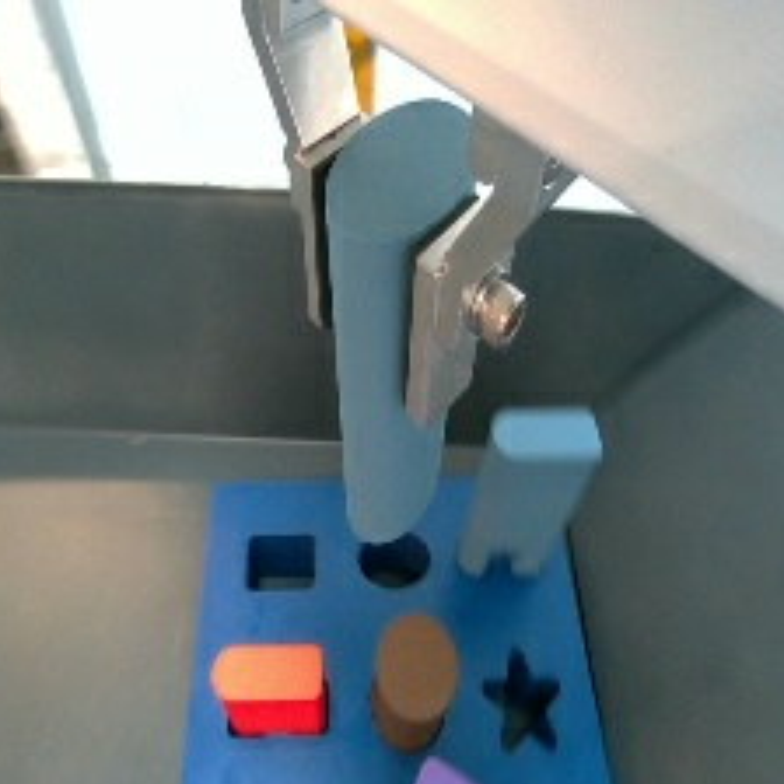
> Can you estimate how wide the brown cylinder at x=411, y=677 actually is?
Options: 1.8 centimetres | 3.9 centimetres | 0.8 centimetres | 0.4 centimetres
3.9 centimetres
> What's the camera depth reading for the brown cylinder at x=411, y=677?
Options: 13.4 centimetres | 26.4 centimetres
26.4 centimetres
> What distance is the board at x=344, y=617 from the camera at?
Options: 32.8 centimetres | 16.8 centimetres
32.8 centimetres
